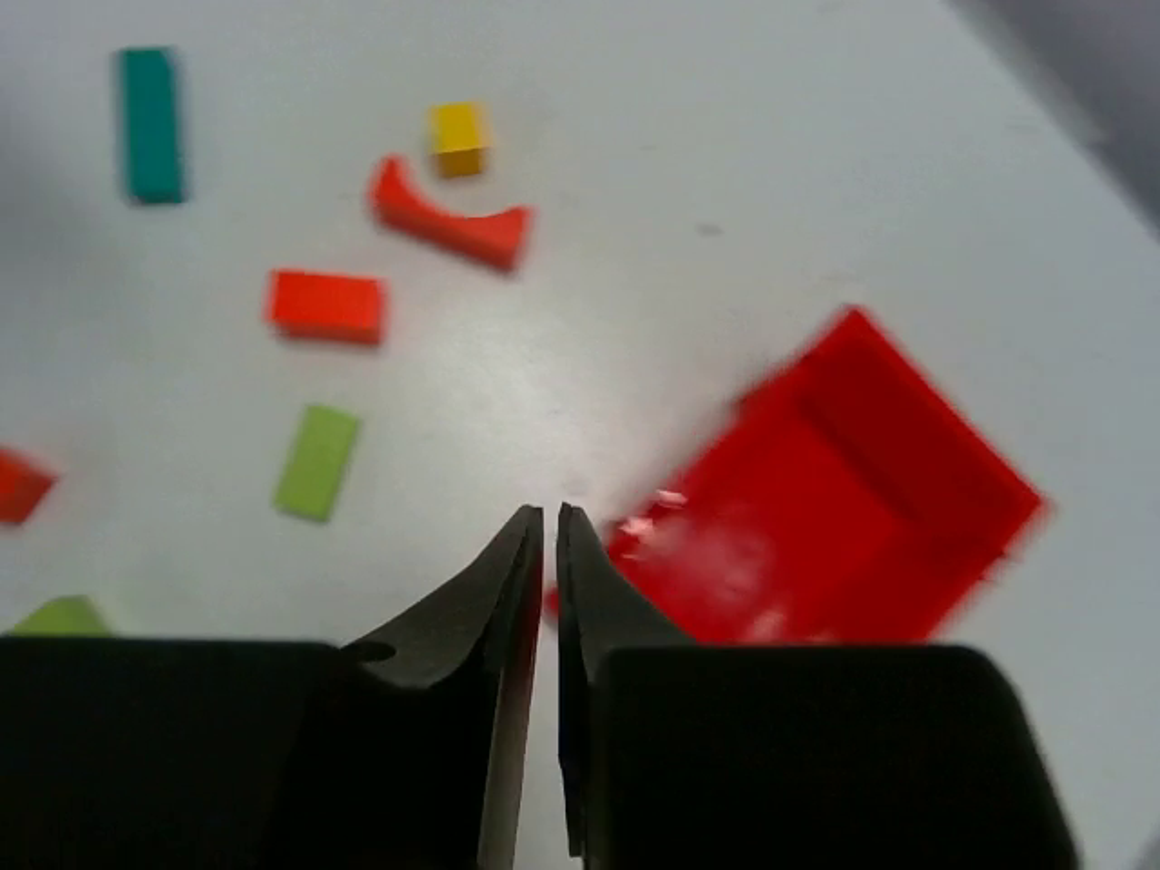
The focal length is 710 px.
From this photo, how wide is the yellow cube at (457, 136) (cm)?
My estimate is 2.7 cm.
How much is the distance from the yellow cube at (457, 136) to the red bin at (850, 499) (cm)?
Close to 27.3 cm.
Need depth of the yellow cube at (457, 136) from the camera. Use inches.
Roughly 13.9 in.
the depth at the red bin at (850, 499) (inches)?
Looks like 14.5 in.
